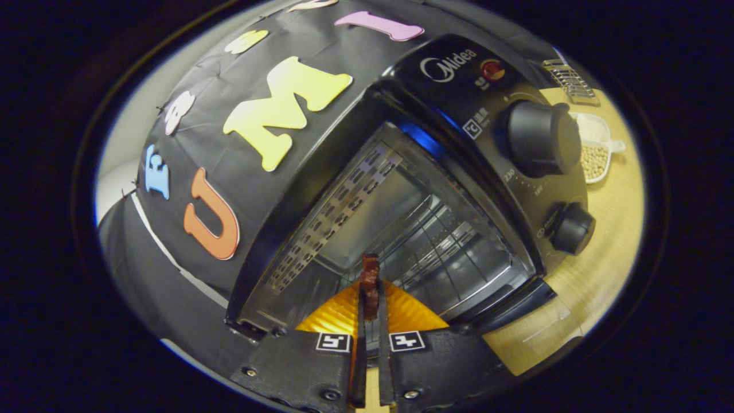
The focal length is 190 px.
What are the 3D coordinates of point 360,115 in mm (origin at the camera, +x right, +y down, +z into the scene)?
(-4, -40, 60)

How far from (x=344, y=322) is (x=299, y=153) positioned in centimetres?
43.7

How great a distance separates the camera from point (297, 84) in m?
0.365

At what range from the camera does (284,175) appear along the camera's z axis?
0.427 m

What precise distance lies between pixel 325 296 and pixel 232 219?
0.425m

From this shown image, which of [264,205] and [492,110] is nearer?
[492,110]

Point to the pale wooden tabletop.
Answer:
[608, 229]

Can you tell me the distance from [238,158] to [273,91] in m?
0.250

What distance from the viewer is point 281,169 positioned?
1.390ft

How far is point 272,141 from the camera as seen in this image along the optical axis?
0.406m

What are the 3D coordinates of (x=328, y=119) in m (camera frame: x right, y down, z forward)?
(-0.107, -0.253, 0.392)

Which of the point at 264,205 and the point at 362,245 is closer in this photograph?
the point at 362,245

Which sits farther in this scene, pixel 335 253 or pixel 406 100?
pixel 335 253

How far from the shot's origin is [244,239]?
46.2cm

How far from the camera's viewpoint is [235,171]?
0.420m

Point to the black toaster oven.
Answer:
[458, 74]

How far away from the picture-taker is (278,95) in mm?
373

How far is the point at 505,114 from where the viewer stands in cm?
4.4

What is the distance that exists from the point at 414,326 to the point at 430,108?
0.114m
